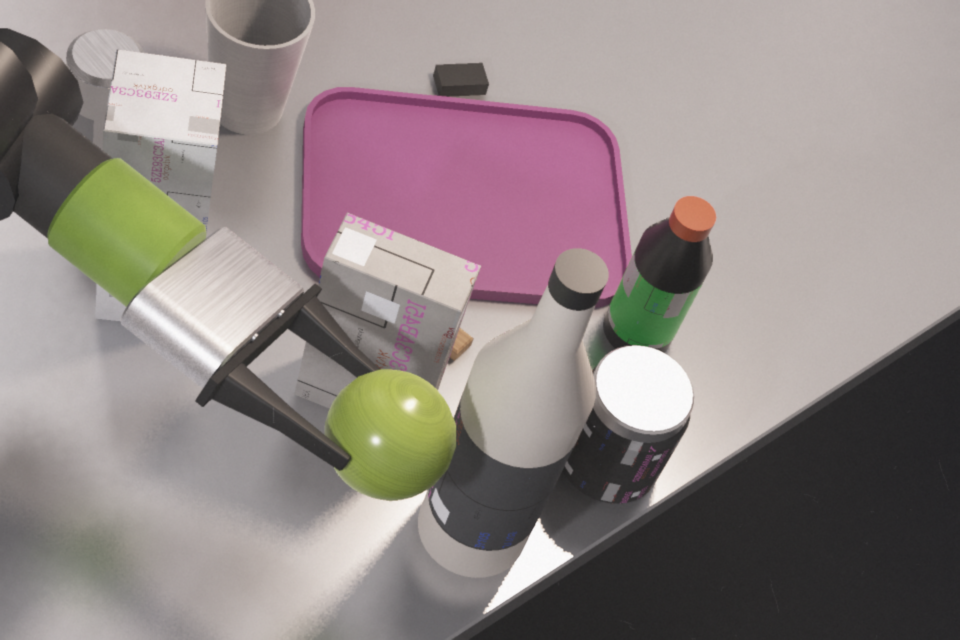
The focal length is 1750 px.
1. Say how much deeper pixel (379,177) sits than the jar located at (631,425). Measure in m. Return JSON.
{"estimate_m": 0.20}
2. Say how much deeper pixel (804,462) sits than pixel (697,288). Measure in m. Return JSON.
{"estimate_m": 0.88}
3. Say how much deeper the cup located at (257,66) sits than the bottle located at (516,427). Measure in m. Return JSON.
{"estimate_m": 0.25}
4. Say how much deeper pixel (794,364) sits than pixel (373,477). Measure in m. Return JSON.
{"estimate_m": 0.35}
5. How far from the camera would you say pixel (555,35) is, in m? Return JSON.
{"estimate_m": 1.47}
